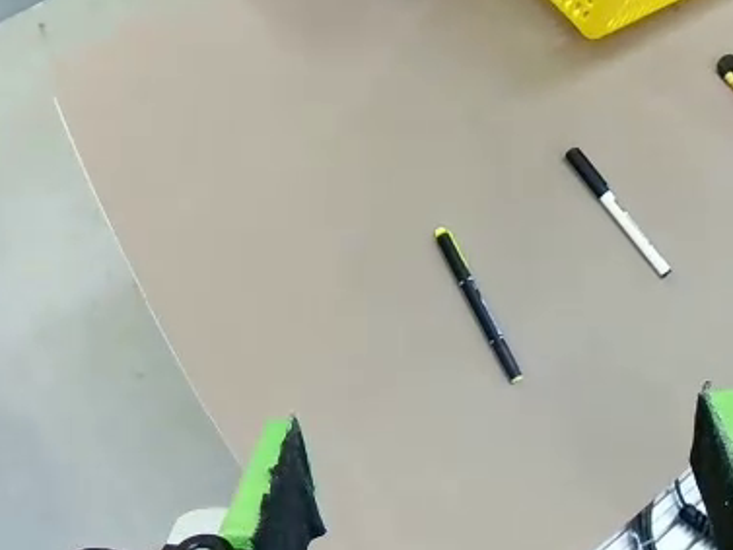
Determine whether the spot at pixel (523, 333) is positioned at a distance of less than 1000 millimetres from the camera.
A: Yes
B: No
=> A
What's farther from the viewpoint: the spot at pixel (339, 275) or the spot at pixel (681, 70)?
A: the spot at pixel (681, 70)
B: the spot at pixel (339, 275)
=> A
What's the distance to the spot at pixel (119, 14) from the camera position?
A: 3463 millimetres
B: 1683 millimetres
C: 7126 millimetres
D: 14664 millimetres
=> B
